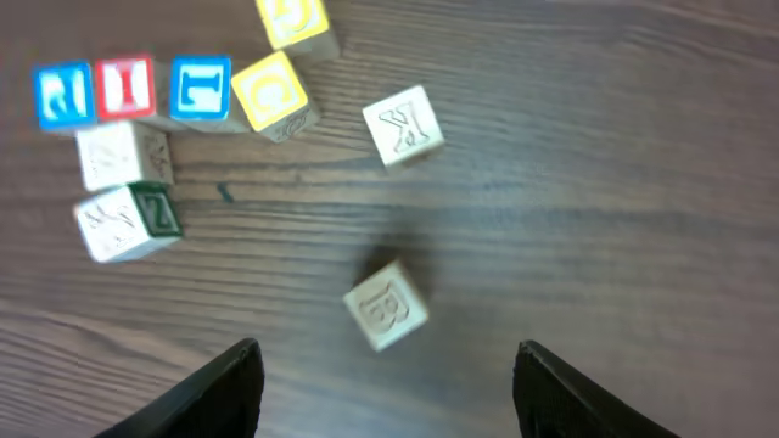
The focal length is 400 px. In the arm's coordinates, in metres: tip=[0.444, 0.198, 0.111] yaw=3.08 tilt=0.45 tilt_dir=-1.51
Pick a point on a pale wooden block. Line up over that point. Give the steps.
Pale wooden block: at (385, 303)
Spot straight below the gripper: (396, 296)
Offset right in the picture ≈ -0.006 m
Offset up in the picture ≈ -0.003 m
Picture right, in the arm's axes = (cos(yaw), sin(yaw)) = (cos(3.08), sin(3.08)) = (-0.998, 0.062)
Picture up, in the arm's axes = (-sin(yaw), cos(yaw)) = (-0.062, -0.998)
Move = offset right × picture right + offset up × picture up = -0.006 × (-0.998, 0.062) + (-0.003) × (-0.062, -0.998) = (0.006, 0.003) m
Target = tip + move = (0.444, 0.198) + (0.006, 0.003) = (0.450, 0.201) m
Distance to move = √(0.006² + 0.003²) = 0.007 m
Lined up already (within 0.02 m)? 0.007 < 0.02, so yes
